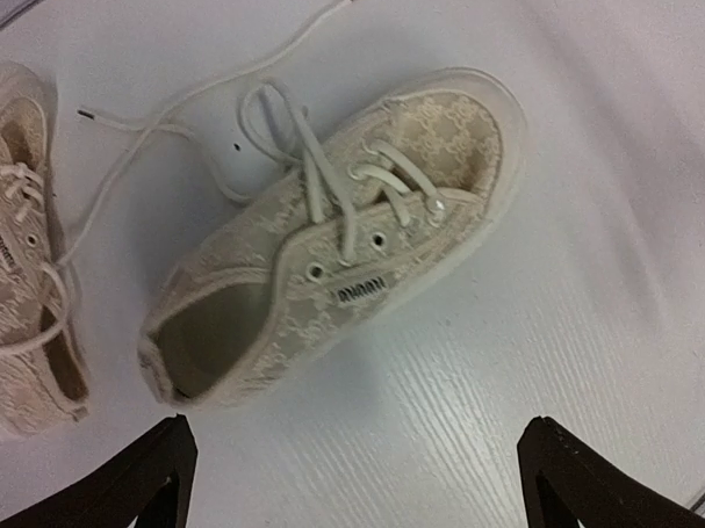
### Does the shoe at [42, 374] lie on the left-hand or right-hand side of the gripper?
left

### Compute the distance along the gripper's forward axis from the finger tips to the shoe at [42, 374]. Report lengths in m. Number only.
0.052

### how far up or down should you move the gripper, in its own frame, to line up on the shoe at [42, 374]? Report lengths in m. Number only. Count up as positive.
-0.049

